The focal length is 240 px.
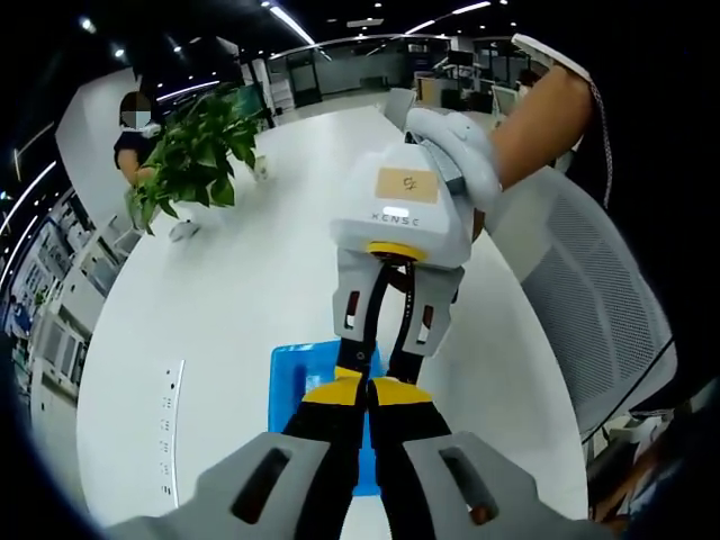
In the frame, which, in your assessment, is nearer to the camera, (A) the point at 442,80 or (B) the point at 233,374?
(B) the point at 233,374

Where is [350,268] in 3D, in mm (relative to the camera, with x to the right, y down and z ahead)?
(-10, -2, 164)

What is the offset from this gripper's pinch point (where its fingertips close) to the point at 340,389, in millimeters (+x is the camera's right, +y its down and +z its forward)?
(-14, -6, -21)

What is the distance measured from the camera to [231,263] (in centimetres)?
44.3

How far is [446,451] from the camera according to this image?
1.96 inches

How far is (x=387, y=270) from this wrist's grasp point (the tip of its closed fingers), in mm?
78

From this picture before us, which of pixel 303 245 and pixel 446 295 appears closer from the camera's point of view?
pixel 446 295

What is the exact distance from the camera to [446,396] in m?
0.236

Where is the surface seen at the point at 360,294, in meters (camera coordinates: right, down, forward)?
(-0.003, 0.016, 0.163)

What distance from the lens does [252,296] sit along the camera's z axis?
376 millimetres

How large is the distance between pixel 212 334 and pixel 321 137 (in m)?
0.936

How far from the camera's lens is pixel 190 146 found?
0.352 m

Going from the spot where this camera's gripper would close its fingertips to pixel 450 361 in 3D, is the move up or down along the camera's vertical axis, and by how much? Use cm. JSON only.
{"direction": "down", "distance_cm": 5.3}

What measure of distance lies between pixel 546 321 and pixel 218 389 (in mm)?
525

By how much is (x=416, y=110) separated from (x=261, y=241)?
45.3 centimetres

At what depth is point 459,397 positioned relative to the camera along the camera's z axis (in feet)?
0.760

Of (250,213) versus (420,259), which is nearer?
(420,259)

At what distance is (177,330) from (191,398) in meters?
0.156

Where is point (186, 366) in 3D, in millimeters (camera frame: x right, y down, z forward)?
(-302, 161, 293)

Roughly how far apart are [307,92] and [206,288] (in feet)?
21.342

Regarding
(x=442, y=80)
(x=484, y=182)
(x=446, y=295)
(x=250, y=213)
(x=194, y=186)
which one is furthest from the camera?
(x=442, y=80)

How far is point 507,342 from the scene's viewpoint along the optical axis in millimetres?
263

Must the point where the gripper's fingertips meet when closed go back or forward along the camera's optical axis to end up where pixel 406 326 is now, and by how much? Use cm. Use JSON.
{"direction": "forward", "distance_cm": 4.0}

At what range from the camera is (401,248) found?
0.332 feet

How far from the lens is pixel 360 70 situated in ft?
14.228

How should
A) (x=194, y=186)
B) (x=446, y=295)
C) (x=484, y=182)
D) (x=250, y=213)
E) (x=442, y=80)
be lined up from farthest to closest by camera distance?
(x=442, y=80) > (x=250, y=213) > (x=194, y=186) > (x=446, y=295) > (x=484, y=182)

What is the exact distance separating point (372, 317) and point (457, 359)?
16.5 cm
